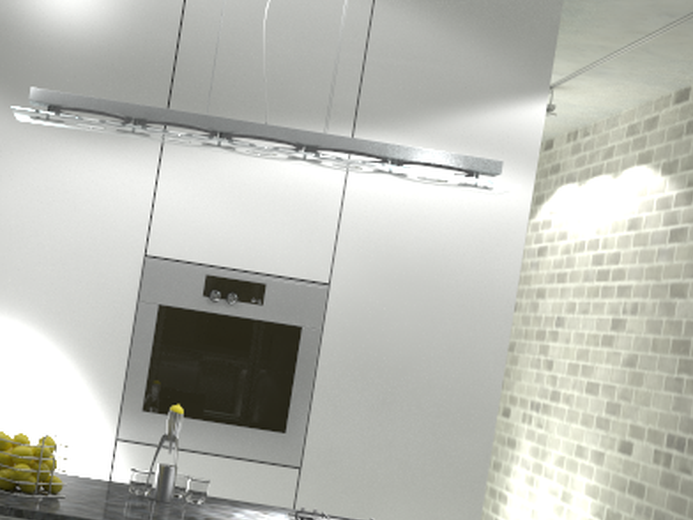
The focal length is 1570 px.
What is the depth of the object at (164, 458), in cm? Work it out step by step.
Edges: (176, 403), (158, 501)
True size: about 29.1 cm
Apparent size = sqrt((176 - 158)^2 + (501 - 403)^2) = 100 px
Distance = focal length * true size / apparent size = 1570 * 29.1 / 100 = 456.9 cm
